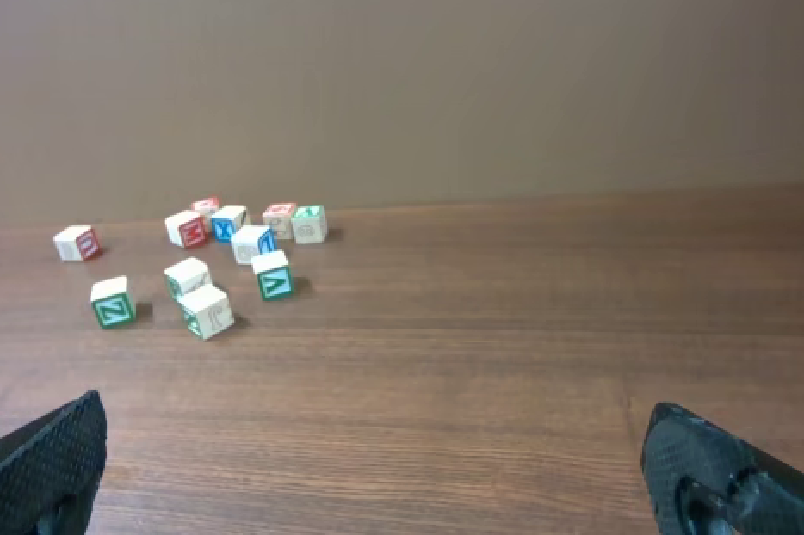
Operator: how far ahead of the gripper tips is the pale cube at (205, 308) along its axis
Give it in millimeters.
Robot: Moving straight along its axis, the tool tip reaches the level of the pale cube at (205, 308) after 312 millimeters.
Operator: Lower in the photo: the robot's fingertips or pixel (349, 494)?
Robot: In the photo, pixel (349, 494) appears lower than the robot's fingertips.
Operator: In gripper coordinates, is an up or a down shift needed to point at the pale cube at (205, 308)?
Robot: For pointing at the pale cube at (205, 308), the required vertical shift in the gripper's own frame is down.
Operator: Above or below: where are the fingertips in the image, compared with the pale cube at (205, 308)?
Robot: In the image, the fingertips are below the pale cube at (205, 308).
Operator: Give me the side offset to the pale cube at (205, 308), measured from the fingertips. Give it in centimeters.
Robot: Taken left-right from the claw, the pale cube at (205, 308) is located 14.0 centimeters left.
